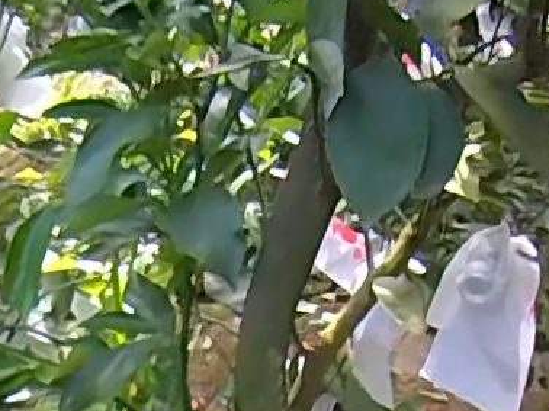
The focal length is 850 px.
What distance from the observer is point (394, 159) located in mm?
389

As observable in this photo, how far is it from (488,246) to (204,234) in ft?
1.064

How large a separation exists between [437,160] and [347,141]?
0.139 feet

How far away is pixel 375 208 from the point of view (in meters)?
0.394

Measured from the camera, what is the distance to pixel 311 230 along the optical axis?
1.627 feet

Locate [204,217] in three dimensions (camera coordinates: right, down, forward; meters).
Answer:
(-0.039, 0.007, 0.484)

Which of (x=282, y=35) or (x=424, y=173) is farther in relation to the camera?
(x=282, y=35)

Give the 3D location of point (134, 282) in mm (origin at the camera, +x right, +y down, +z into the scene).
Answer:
(-103, 57, 634)

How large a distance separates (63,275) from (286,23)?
1.112 ft

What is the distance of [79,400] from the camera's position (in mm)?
544

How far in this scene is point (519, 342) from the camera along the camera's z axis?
702 millimetres

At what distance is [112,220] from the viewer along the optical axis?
1.811 ft

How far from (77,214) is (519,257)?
36.8 cm

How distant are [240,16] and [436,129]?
19.4cm

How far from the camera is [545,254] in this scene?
109.7cm

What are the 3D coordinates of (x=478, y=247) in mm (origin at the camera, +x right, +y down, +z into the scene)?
(177, 37, 724)

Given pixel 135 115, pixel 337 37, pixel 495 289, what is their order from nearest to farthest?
pixel 337 37, pixel 135 115, pixel 495 289

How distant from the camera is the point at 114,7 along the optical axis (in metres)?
0.595

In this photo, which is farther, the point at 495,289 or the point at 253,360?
the point at 495,289

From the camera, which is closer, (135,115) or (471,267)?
(135,115)

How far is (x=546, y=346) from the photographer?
4.033 ft

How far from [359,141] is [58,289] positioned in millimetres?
429

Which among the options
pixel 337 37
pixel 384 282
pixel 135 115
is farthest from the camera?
pixel 384 282
